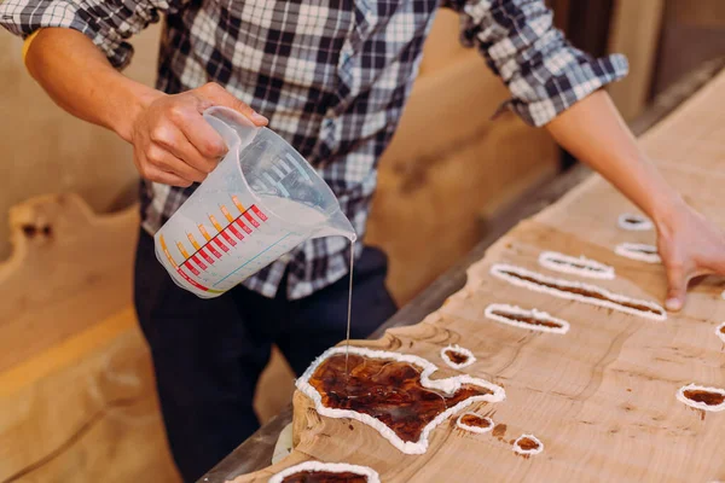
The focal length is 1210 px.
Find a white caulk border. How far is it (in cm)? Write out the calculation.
Pixel: (424, 383)
Endpoints: (299, 388), (502, 400)
Apparent size = √((502 - 299)² + (400 - 388)²) = 203 px
Real size ≈ 20.0 cm
Depth = focal length · real size / apparent size = 1210 · 20.0 / 203 = 119.2 cm
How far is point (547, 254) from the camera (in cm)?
150.9
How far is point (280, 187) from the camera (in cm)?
113.8
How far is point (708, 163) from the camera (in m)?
1.802
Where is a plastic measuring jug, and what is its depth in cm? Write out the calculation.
Pixel: (245, 211)
Endpoints: (173, 279), (303, 158)
Apparent size = √((303 - 173)² + (279 - 158)²) = 178 px
Real size ≈ 16.5 cm
Depth = focal length · real size / apparent size = 1210 · 16.5 / 178 = 112.2 cm
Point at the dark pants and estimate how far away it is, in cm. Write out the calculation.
Pixel: (238, 347)
Endpoints: (158, 388), (386, 272)
Apparent size = √((386 - 158)² + (388 - 272)²) = 256 px
Real size ≈ 32.2 cm
Depth = focal length · real size / apparent size = 1210 · 32.2 / 256 = 152.2 cm
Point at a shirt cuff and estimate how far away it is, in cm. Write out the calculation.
Pixel: (569, 88)
Endpoints: (499, 110), (626, 59)
Apparent size = √((626 - 499)² + (110 - 59)²) = 137 px
Real size ≈ 16.2 cm
Depth = focal length · real size / apparent size = 1210 · 16.2 / 137 = 143.1 cm
